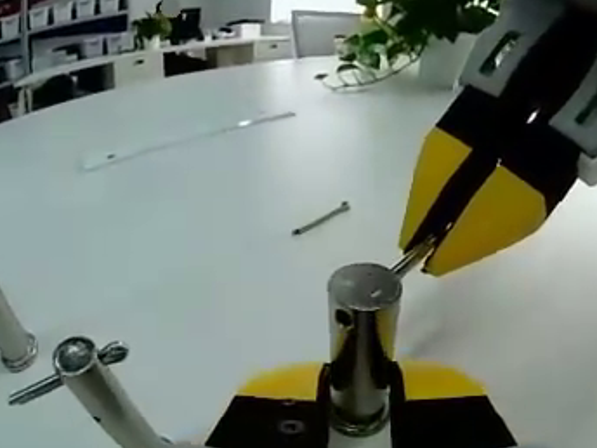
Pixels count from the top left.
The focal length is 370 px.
Depth comparison of the spot at pixel (137, 330) and the spot at pixel (509, 30): the farther is the spot at pixel (137, 330).
The spot at pixel (282, 13) sits 3789 millimetres from the camera.
Of the spot at pixel (271, 169) and the spot at pixel (85, 37), the one with the larger depth is the spot at pixel (85, 37).
Between the spot at pixel (65, 245) and the spot at pixel (254, 172), the nearer to the camera turns out to be the spot at pixel (65, 245).
